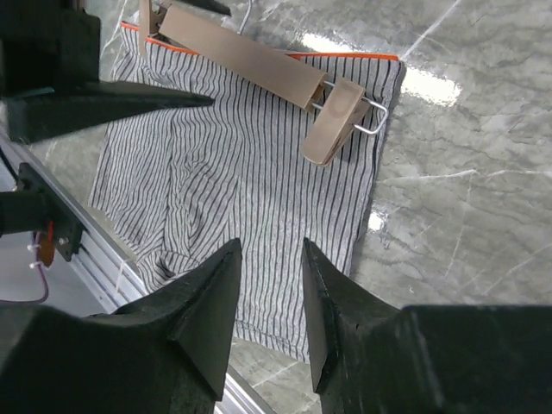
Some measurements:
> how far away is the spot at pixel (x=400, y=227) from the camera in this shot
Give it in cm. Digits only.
23.0
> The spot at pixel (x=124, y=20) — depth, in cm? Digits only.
37.7
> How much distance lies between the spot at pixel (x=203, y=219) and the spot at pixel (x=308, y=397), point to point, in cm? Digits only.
18.6
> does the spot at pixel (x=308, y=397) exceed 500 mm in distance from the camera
no
